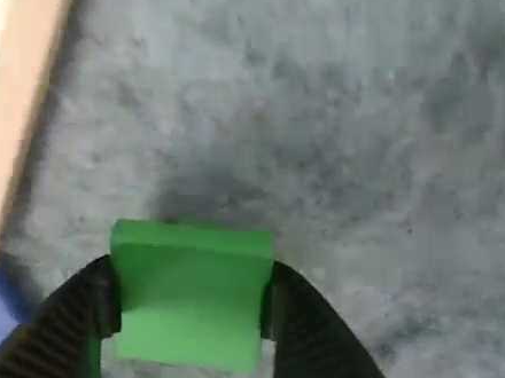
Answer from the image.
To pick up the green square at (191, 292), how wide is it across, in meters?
Around 0.034 m.
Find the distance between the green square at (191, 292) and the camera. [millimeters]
Around 121 mm.
